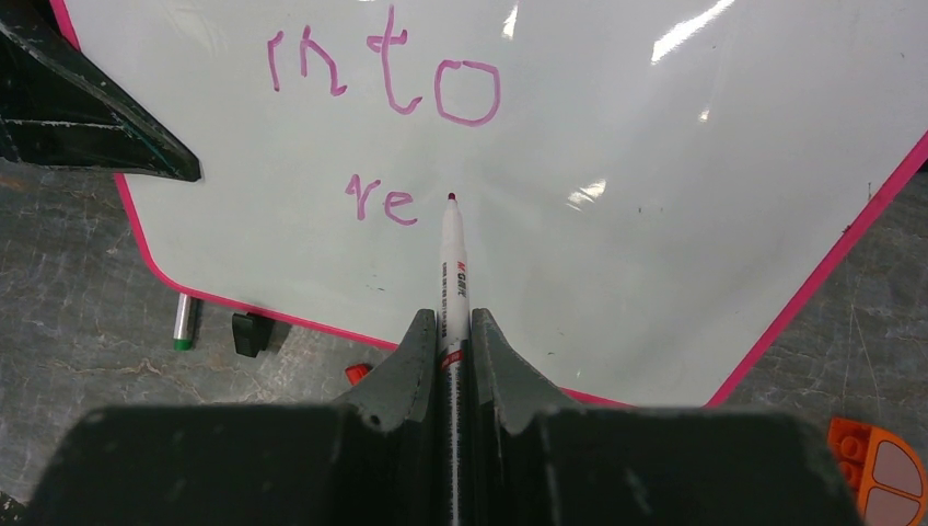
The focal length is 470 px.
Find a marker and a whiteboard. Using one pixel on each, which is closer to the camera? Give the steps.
Marker: pixel (185, 304), depth ≈ 30.8 cm
Whiteboard: pixel (665, 141), depth ≈ 18.5 cm
Depths: 18.5 < 30.8
Answer: whiteboard
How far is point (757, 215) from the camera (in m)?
0.194
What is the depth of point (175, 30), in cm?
19.8
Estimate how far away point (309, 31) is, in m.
0.187
